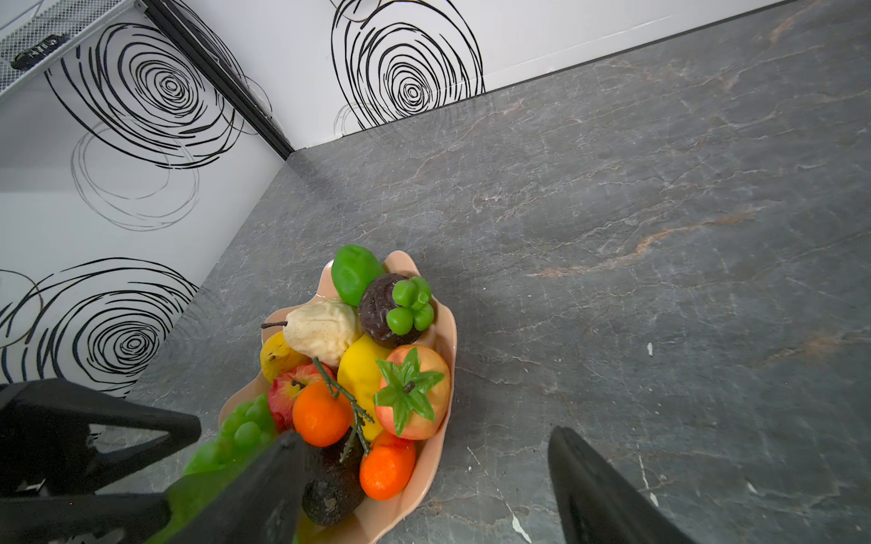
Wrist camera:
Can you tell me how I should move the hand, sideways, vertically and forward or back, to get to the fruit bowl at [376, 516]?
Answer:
3.2 centimetres to the left, 14.7 centimetres down, 5.4 centimetres forward
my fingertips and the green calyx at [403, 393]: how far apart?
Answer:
10.1 centimetres
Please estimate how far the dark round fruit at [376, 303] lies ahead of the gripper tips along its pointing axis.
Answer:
14.7 centimetres
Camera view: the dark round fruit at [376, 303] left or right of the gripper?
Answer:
Left
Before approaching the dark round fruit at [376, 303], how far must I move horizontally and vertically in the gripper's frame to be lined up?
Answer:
3.7 centimetres to the left, 4.5 centimetres down
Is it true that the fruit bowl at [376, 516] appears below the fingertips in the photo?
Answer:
Yes
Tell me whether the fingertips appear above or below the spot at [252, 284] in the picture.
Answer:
Below
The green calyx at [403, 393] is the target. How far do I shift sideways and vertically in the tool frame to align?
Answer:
1.2 centimetres to the left, 6.4 centimetres down
